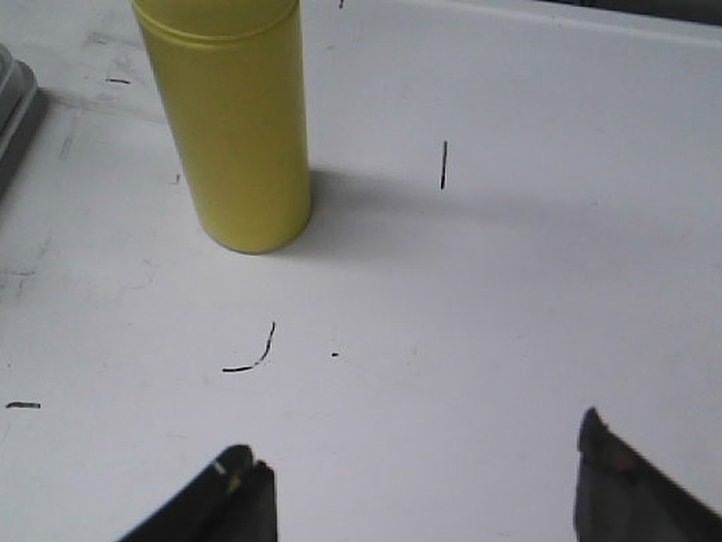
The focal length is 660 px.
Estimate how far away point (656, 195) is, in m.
0.41
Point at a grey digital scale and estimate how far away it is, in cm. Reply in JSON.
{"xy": [7, 80], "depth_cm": 36.0}
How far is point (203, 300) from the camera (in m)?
0.35
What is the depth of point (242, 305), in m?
0.35
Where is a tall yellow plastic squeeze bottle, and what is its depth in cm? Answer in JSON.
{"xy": [226, 57], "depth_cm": 25.0}
